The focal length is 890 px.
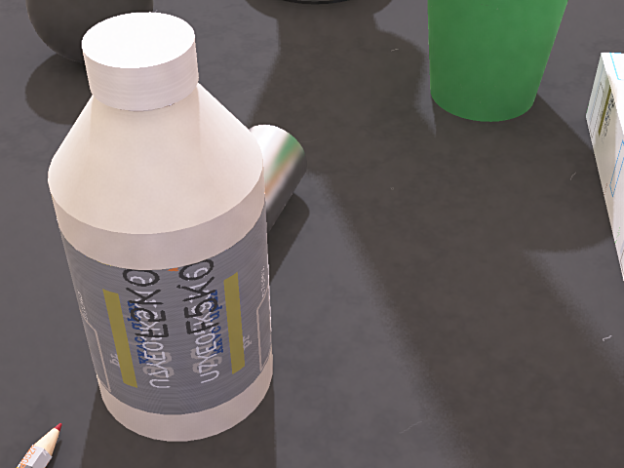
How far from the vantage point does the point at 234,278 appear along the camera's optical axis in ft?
0.878

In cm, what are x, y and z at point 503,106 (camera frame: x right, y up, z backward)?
(9.6, 6.4, -44.4)

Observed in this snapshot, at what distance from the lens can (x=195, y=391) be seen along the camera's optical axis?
0.289m

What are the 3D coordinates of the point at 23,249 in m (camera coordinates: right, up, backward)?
(-0.123, -0.006, -0.380)

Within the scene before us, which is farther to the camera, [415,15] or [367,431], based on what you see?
[415,15]

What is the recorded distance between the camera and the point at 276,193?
370mm

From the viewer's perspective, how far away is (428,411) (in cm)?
31.5

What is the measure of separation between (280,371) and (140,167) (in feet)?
0.385

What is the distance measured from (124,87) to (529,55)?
250mm

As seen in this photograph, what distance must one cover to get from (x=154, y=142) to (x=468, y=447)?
15.1 cm

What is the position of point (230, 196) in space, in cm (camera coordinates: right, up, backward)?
(-2.3, 1.1, -25.1)

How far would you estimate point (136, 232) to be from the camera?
0.243m

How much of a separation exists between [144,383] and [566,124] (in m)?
0.266

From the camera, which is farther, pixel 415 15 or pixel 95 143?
pixel 415 15

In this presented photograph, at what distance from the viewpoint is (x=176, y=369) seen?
0.281m

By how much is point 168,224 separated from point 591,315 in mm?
187

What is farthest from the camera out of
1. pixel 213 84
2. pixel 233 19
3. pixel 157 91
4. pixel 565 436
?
pixel 233 19

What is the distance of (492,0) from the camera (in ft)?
1.310

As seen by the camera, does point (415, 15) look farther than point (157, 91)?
Yes

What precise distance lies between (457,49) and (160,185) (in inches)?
8.99

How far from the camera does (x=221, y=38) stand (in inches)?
20.27

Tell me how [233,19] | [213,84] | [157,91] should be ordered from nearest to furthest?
1. [157,91]
2. [213,84]
3. [233,19]

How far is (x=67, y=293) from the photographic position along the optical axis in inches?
14.15
